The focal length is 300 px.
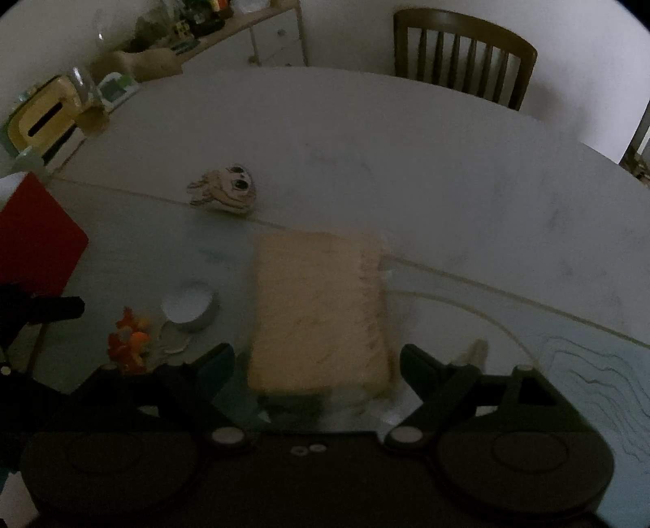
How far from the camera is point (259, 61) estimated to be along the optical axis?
70.1cm

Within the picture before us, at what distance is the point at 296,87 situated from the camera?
1.154 feet

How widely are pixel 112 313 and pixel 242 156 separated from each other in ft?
0.633

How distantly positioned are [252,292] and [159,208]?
145 millimetres

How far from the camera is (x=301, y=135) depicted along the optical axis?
290 mm

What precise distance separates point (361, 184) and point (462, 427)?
0.220 m

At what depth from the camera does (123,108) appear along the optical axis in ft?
1.429

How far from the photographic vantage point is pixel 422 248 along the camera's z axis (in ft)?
0.685

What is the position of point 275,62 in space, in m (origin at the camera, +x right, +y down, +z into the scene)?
(-0.131, -0.676, 0.774)

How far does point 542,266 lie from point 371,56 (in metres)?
1.000

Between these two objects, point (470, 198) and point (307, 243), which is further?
point (470, 198)

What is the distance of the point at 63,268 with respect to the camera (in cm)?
22.4

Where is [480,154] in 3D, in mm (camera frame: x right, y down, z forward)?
(164, -123, 255)

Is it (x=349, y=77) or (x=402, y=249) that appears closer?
(x=402, y=249)

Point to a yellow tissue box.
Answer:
[41, 115]

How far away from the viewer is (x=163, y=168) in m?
0.295

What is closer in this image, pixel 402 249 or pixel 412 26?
pixel 402 249

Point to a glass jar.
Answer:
(83, 87)

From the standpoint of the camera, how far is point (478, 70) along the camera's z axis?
27.03 inches
